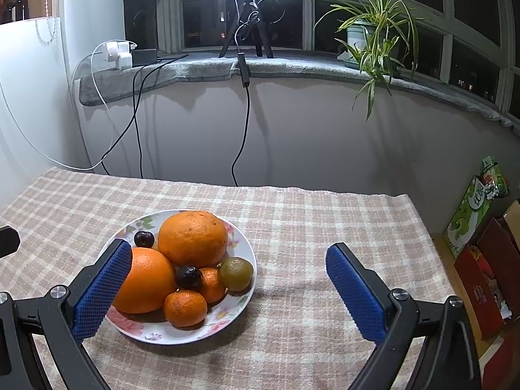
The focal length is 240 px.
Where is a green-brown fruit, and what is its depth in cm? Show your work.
Location: (235, 272)
Edge pixels: (217, 270), (252, 279)
Apparent size = √((252 − 217)² + (279 − 270)²) = 36 px
Real size ≈ 3.2 cm
Distance = focal length × real size ÷ apparent size = 240 × 3.2 ÷ 36 = 21.3 cm
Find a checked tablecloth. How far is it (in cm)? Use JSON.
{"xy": [301, 355], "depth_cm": 16.3}
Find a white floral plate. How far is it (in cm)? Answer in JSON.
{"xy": [240, 240], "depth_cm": 26.1}
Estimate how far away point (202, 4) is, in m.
1.005
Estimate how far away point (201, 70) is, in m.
0.448
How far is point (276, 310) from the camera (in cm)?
21.1
